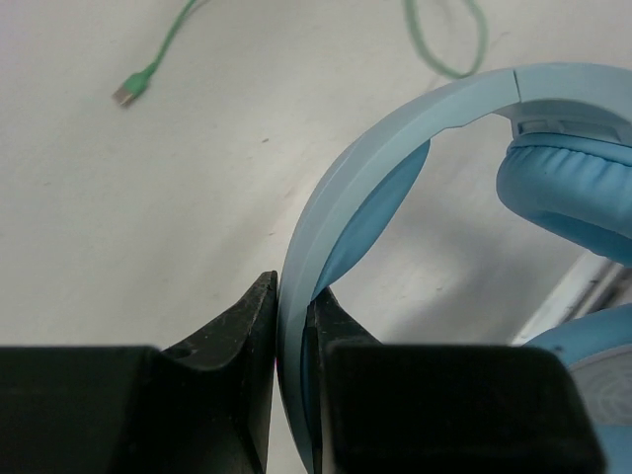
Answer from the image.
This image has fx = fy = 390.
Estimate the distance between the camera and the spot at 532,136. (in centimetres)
Approx. 13.8 centimeters

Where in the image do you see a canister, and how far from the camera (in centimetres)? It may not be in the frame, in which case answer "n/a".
n/a

